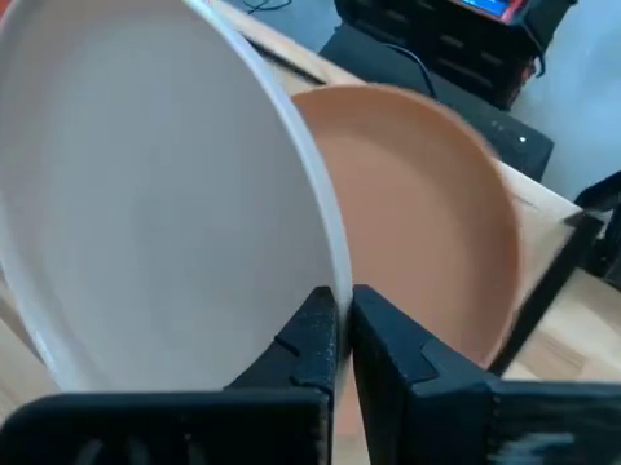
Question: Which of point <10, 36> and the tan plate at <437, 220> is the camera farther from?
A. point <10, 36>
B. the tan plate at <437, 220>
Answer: B

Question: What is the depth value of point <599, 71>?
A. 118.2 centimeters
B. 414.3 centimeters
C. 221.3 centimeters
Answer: A

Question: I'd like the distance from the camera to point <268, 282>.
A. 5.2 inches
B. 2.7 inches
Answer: A

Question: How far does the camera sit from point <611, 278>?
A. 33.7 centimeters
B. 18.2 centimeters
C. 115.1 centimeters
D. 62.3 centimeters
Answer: A

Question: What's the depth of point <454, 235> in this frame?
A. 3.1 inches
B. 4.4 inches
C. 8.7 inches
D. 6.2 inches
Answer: C

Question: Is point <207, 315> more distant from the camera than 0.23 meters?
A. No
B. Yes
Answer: A

